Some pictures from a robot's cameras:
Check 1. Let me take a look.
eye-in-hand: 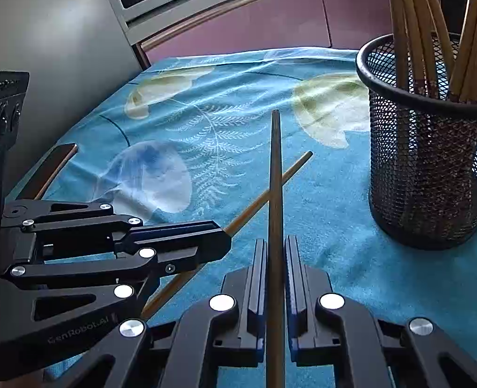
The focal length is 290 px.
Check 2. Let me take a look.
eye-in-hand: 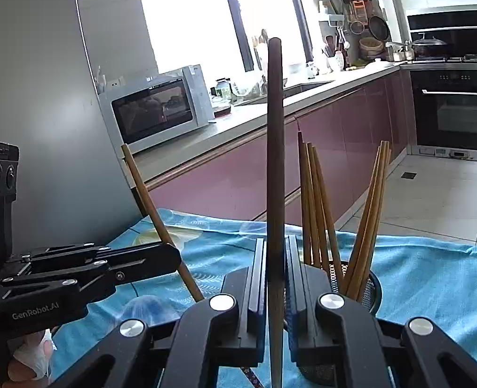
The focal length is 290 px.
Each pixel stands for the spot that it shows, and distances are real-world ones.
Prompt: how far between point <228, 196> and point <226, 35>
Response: Looks like 125.7 cm.

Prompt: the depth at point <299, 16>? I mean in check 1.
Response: Its depth is about 88.5 cm.

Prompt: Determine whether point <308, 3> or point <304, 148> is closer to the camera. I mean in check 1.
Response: Looks like point <304, 148>.

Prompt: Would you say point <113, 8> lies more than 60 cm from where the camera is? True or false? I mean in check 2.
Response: True.

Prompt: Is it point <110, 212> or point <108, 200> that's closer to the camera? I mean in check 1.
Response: Point <110, 212> is nearer.

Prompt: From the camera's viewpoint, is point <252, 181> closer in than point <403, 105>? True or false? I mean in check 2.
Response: True.

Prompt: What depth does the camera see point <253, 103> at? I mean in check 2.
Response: The depth is 161.1 cm.

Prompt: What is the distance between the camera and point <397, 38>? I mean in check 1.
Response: Maybe 12.3 cm.

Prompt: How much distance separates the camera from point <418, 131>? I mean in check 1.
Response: About 9.7 cm.

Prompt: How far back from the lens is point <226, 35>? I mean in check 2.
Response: About 171.7 cm.

